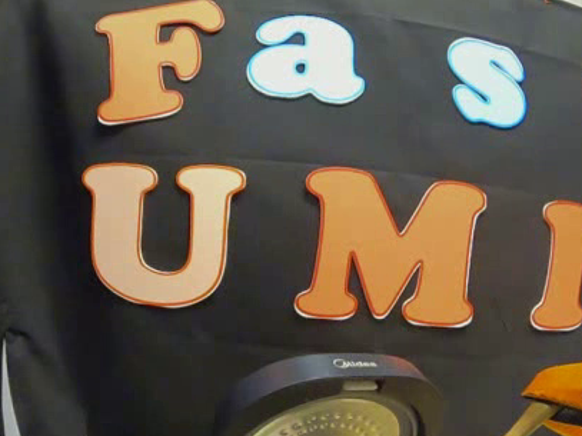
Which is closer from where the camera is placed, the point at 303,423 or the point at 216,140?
the point at 303,423

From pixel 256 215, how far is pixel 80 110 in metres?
0.45

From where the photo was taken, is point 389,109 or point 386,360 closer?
point 386,360

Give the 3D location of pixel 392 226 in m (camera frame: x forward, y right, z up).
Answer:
(0.838, 0.190, -0.013)

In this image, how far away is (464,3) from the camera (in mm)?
886

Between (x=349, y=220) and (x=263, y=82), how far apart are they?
34.5 cm

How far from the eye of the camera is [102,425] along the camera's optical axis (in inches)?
34.26

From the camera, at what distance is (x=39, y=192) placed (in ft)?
2.86

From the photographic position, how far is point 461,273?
0.83m

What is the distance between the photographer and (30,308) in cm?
85.2

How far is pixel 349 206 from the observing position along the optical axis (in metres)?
0.84

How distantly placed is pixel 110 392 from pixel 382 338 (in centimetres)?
58.5

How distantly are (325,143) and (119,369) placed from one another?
2.178 feet

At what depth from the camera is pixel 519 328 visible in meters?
0.82

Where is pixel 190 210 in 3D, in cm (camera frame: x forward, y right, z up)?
(85.4, -18.8, 1.7)

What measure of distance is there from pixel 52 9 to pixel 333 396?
1.07 m

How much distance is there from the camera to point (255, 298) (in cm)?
84.1

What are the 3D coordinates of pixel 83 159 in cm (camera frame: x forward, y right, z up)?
(86.6, -41.6, 14.8)

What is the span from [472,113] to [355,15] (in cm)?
32.4

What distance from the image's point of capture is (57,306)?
34.71 inches
